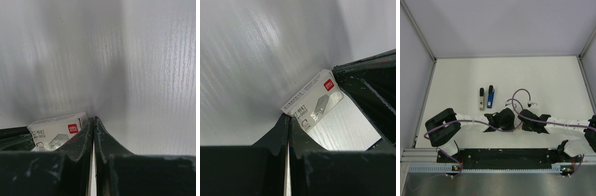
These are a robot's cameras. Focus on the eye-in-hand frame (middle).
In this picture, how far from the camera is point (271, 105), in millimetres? 141 millimetres
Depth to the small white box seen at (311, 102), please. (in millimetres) 138 millimetres
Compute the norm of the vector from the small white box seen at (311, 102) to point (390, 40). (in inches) 4.8 inches
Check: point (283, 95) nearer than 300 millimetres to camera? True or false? True
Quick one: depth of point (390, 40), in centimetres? 18.3 centimetres
